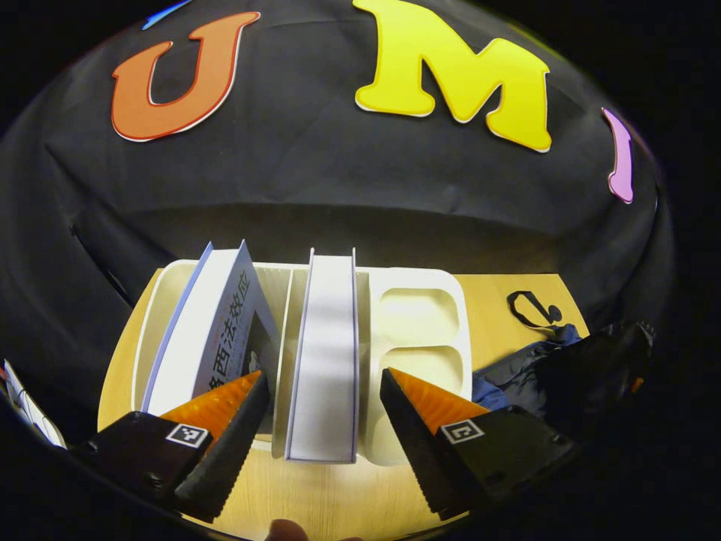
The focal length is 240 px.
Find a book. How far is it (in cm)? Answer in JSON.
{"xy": [321, 419], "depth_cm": 9.4}
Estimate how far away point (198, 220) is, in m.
0.359
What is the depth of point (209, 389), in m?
0.108
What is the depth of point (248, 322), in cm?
18.7
